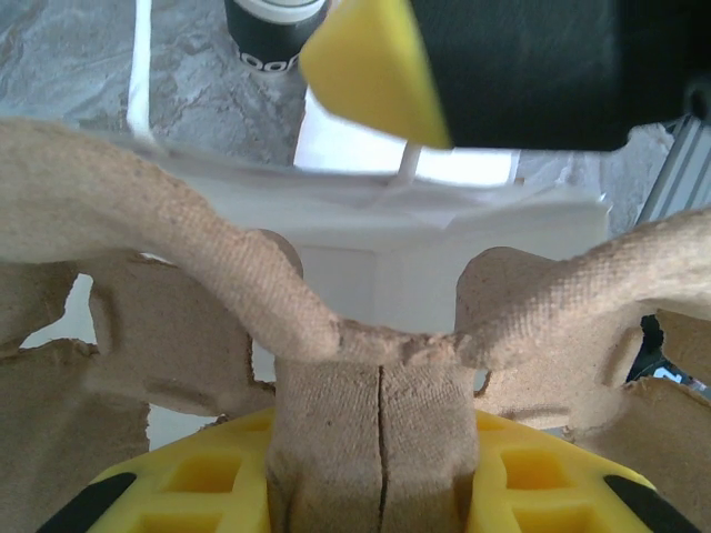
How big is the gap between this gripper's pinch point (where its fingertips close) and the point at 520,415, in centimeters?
3.4

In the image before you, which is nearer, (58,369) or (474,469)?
(474,469)

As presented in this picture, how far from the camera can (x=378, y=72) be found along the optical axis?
8.6cm

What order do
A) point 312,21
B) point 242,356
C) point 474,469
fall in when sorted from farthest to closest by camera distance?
1. point 312,21
2. point 242,356
3. point 474,469

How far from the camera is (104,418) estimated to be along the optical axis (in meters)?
0.098

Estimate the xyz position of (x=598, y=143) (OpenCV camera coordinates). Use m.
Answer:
(0.046, -0.024, 0.084)

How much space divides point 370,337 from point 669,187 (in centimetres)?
62.9

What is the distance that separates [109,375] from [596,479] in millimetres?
94

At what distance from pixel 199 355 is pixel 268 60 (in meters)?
0.353

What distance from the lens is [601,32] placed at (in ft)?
0.239

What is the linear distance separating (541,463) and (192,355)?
0.222ft

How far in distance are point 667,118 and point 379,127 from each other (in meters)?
0.057

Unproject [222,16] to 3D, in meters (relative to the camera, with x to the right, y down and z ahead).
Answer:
(-0.129, -0.235, 0.404)

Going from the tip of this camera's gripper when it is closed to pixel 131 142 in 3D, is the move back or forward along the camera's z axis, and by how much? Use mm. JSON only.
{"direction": "forward", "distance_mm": 273}

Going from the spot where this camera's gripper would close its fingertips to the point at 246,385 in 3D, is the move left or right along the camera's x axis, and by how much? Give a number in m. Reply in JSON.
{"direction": "left", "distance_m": 0.025}

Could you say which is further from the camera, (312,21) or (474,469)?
(312,21)

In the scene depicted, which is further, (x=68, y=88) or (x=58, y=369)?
(x=68, y=88)

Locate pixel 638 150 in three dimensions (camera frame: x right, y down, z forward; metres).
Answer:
(0.348, -0.147, 0.541)

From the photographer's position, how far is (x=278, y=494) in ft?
0.208

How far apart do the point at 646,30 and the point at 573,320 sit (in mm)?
57

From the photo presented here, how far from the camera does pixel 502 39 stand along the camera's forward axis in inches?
2.96

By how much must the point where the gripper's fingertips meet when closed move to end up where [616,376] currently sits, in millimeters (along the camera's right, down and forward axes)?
(57, -10, 6)

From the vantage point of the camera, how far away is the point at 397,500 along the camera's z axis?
6.1 centimetres

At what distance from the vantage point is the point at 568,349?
9.1cm

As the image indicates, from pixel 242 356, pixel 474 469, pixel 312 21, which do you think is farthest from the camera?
pixel 312 21

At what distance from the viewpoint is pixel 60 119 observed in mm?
351

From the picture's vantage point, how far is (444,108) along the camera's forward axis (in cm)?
8.3
